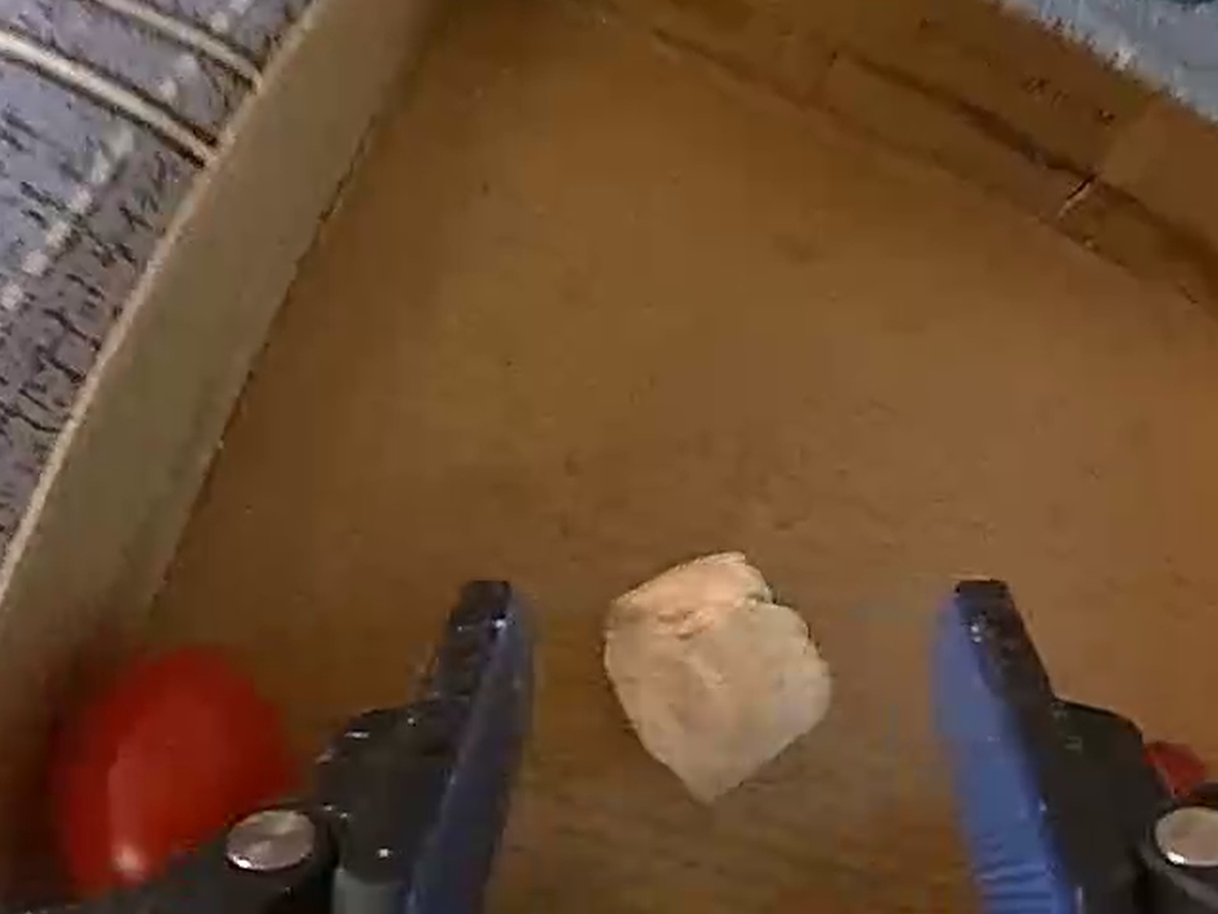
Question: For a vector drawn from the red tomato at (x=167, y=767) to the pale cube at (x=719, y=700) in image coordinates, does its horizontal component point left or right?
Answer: right

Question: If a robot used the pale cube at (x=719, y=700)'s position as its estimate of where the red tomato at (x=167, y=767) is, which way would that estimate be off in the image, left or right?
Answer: right

